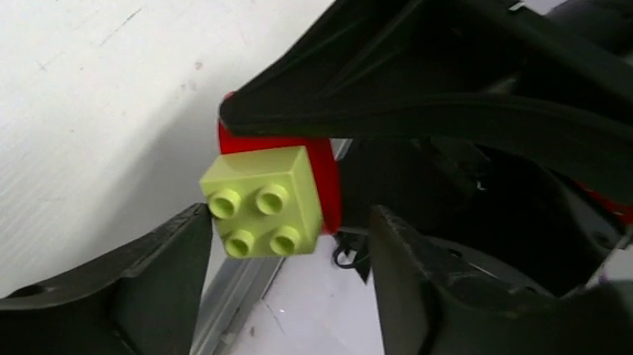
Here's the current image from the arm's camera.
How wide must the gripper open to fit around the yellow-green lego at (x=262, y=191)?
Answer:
3.8 cm
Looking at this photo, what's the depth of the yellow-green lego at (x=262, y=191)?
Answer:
13.2 cm
